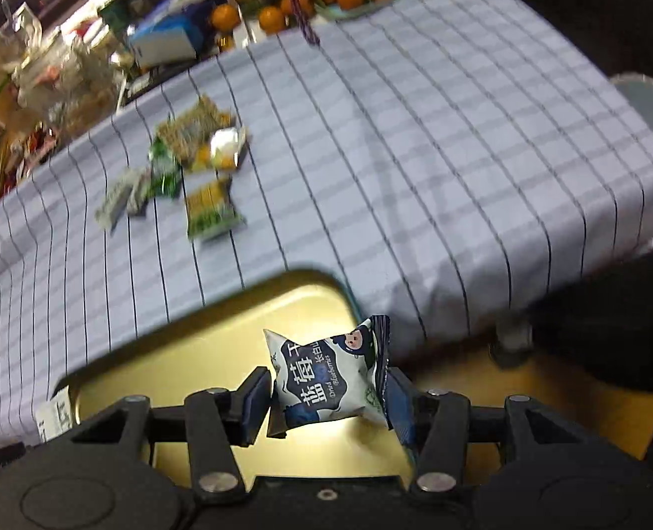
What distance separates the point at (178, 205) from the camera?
37.5 centimetres

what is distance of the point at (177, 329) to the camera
28.6 centimetres

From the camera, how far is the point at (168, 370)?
28.9 centimetres

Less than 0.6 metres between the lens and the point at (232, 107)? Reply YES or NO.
YES

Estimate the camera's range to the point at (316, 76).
39.5 centimetres

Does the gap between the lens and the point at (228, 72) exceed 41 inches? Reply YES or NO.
NO

